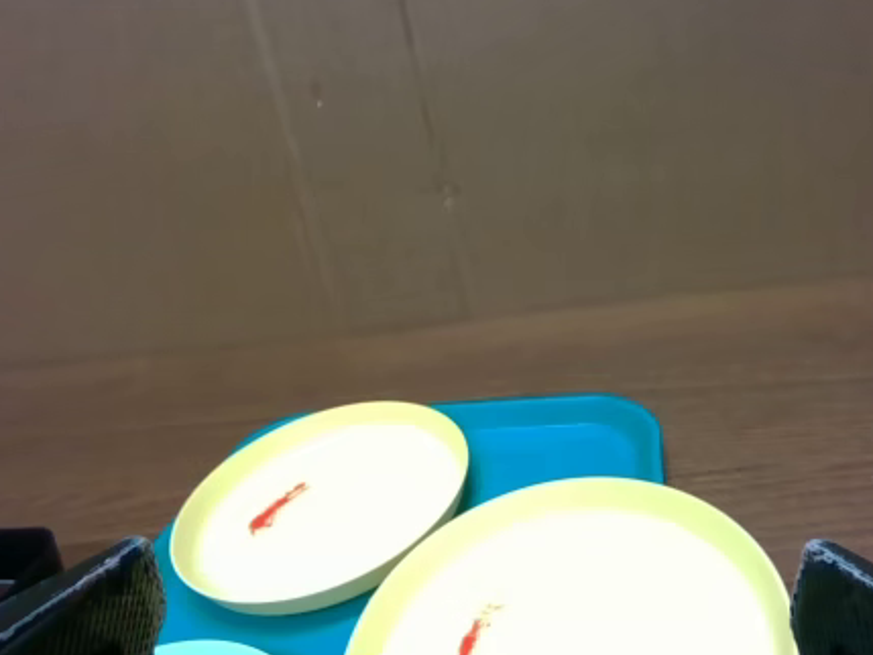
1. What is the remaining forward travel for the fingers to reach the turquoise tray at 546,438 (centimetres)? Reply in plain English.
The gripper's remaining advance to be level with the turquoise tray at 546,438 is 29.8 centimetres.
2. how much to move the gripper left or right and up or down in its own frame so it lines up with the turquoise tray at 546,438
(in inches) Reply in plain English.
The sideways and vertical offset from the gripper's axis to the turquoise tray at 546,438 is 1.8 inches to the right and 6.8 inches down.
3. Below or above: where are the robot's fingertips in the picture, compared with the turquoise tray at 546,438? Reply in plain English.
The robot's fingertips appear below the turquoise tray at 546,438 in the picture.
